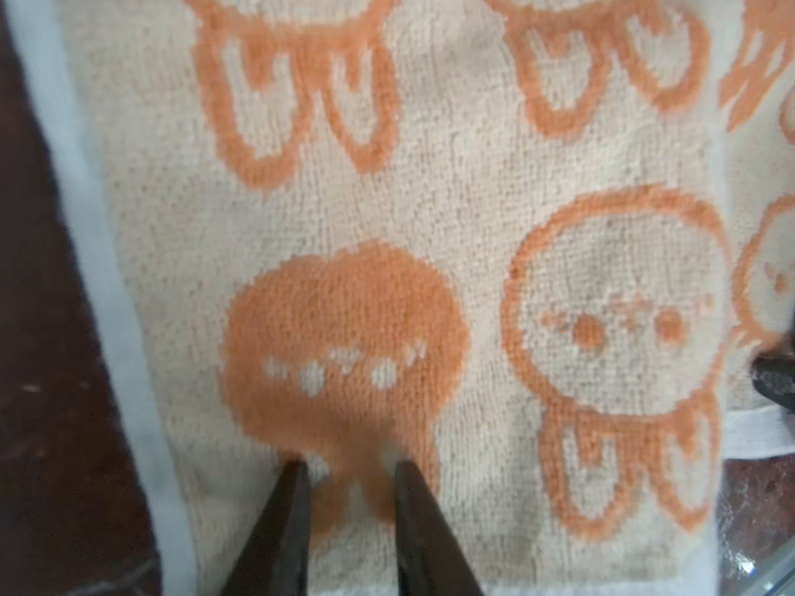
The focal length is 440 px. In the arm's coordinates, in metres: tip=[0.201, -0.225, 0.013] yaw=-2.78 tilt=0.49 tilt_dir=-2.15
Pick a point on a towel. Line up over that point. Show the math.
Towel: at (463, 119)
Where the gripper would land: (346, 492)
Offset right in the image ≈ 0.023 m
Offset up in the image ≈ 0.073 m
Image right, in the arm's axes = (cos(yaw), sin(yaw)) = (cos(-2.78), sin(-2.78)) = (-0.935, -0.354)
Image up, in the arm's axes = (-sin(yaw), cos(yaw)) = (0.354, -0.935)
Move = offset right × image right + offset up × image up = 0.023 × (-0.935, -0.354) + 0.073 × (0.354, -0.935) = (0.004, -0.076) m
New position = tip + move = (0.201, -0.225) + (0.004, -0.076) = (0.205, -0.301) m
Length of the move = √(0.004² + (-0.076)²) = 0.076 m
Lined up before the move (within 0.02 m)? 0.076 ≥ 0.02, so no
